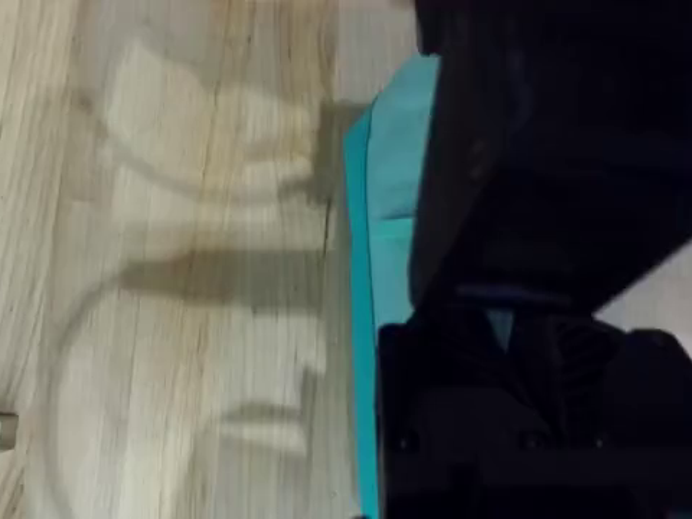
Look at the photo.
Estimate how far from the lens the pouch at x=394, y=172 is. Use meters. The camera is 0.235 meters from the pouch at x=394, y=172.
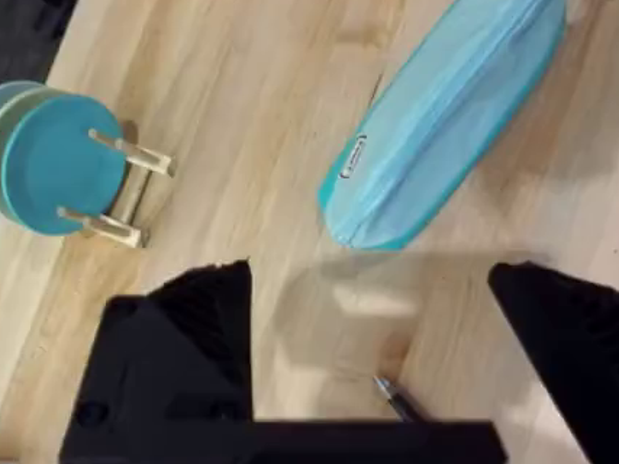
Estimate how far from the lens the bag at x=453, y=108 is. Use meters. The camera is 0.338 meters from the bag at x=453, y=108.
